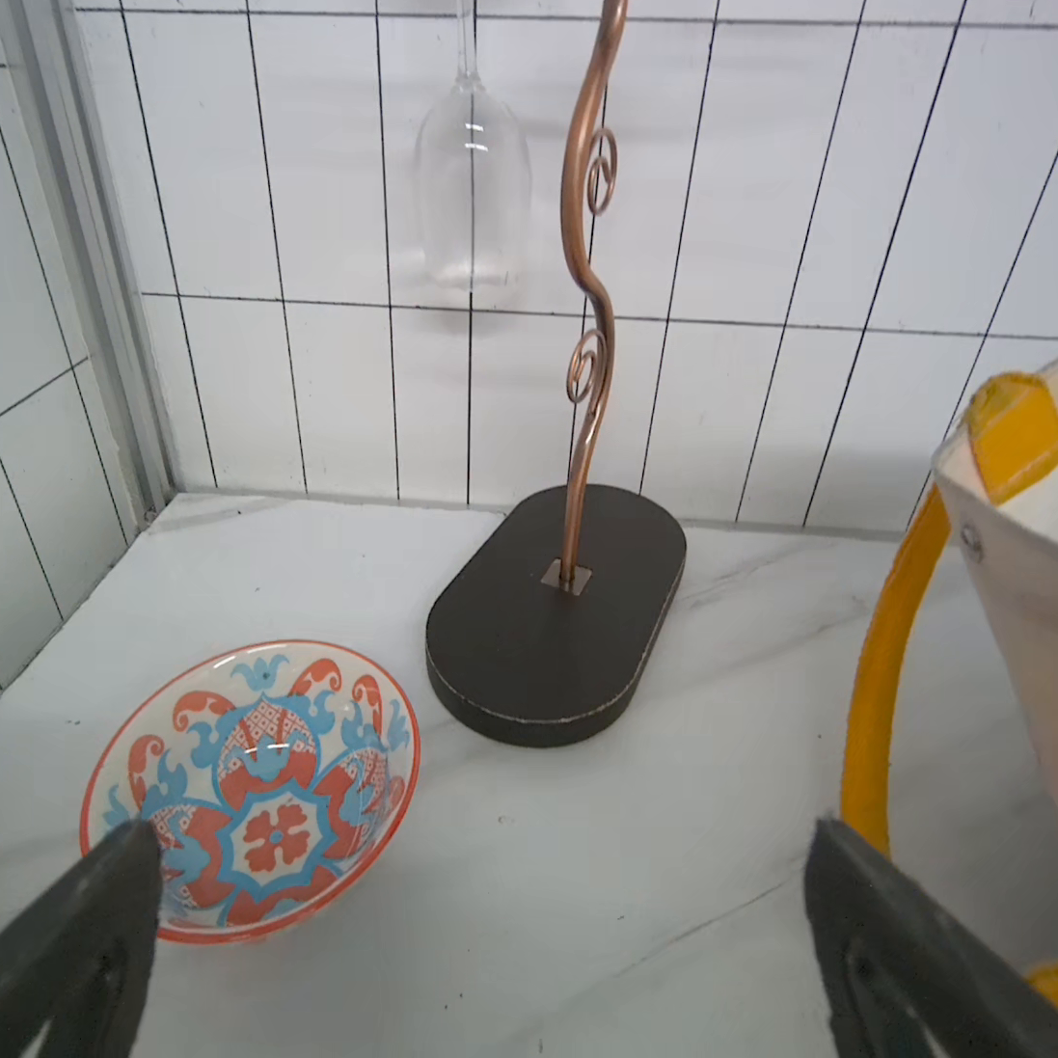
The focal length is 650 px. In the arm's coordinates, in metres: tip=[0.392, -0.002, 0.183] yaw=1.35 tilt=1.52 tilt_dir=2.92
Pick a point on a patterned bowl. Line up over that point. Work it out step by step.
Patterned bowl: at (254, 795)
Going straight down, the gripper lands: below the image
Error right in the image ≈ -0.085 m
Error up in the image ≈ 0.120 m
Image right, in the arm's axes = (cos(yaw), sin(yaw)) = (cos(1.35), sin(1.35)) = (0.219, 0.976)
Image up, in the arm's axes = (-sin(yaw), cos(yaw)) = (-0.976, 0.219)
Move = error right × image right + error up × image up = -0.085 × (0.219, 0.976) + 0.120 × (-0.976, 0.219) = (-0.136, -0.057) m
New position = tip + move = (0.392, -0.002) + (-0.136, -0.057) = (0.256, -0.059) m
Distance to move = √((-0.136)² + (-0.057)²) = 0.147 m
Already lined up (within 0.02 m)? 0.147 ≥ 0.02, so no
